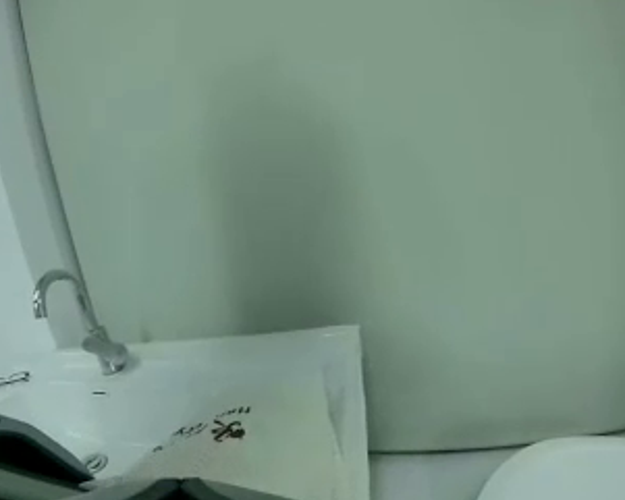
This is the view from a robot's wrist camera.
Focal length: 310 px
distance camera the spot at pixel <104, 405>
A: 135 millimetres
B: 257 millimetres
C: 490 millimetres
Answer:
C
Estimate how far the spot at pixel <200, 110> lies from the spot at pixel <96, 235> in the physical scene.
A: 1670 millimetres
B: 436 millimetres
C: 853 millimetres
D: 223 millimetres
Answer:
B
How far does the spot at pixel <148, 225> sit from the spot at pixel <104, 405>?
A: 447 millimetres
B: 134 millimetres
C: 74 millimetres
D: 245 millimetres
Answer:
A
Tell me if the spot at pixel <200, 110> is nearer to the camera than 500 millimetres.
A: Yes
B: No
Answer:
B
What is the distance between the camera and the spot at pixel <96, 235>?
A: 1452 millimetres
B: 729 millimetres
C: 1029 millimetres
D: 2050 millimetres
Answer:
B
Can you tell how far the spot at pixel <61, 65> is from the camera?
A: 663 millimetres
B: 1415 millimetres
Answer:
A
